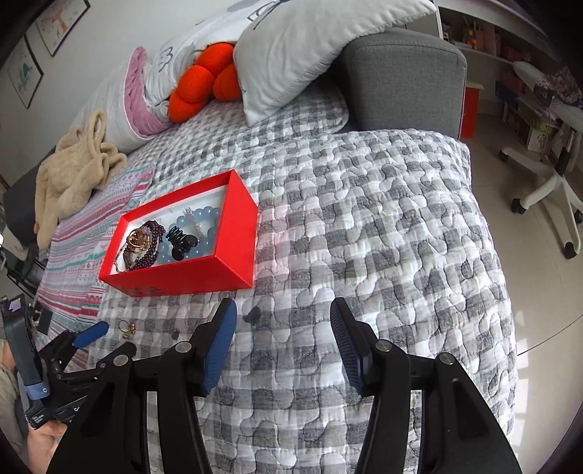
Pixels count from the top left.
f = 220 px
how far away is the surface at [163, 207] from the camera in this shot
(Unit: meters) Digits only. 0.232
How far from the camera would you say the surface at [142, 355] is (meters)? Digits only. 0.185
delta depth the surface at [280, 139] vs the surface at [417, 101] (meters)? Digits only. 0.117
Measured from the camera, is the surface at [324, 82] farther than the surface at [384, 222]? Yep
Say the depth of the surface at [441, 274]. (Unit: meters) Digits only. 0.145
I'm wondering how far the surface at [324, 82] is from the surface at [142, 355]. (Unit: meters) Digits only. 0.634
